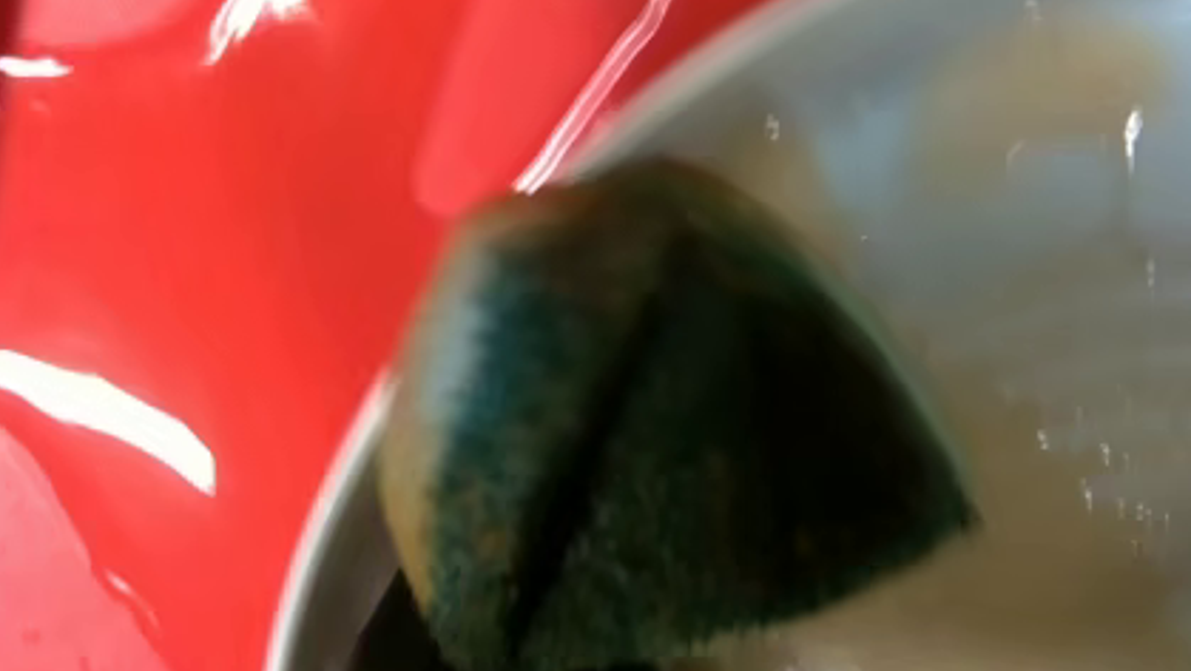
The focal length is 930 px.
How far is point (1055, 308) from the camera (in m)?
0.092
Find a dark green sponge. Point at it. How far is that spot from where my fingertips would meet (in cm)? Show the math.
Where the fingertips would meet: pixel (498, 587), depth ~ 9.5 cm
Dark green sponge: pixel (666, 462), depth ~ 7.4 cm
Forward = object depth - fingertip depth = 7.4 - 9.5 = -2.1 cm
Right of the fingertips ~ 1.4 cm
Down from the fingertips ~ -1.8 cm
Total distance = sqrt(forward**2 + right**2 + down**2) = sqrt((-2.1)**2 + 1.4**2 + (-1.8)**2) = 3.1 cm
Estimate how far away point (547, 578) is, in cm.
7.0
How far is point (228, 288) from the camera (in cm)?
9.7
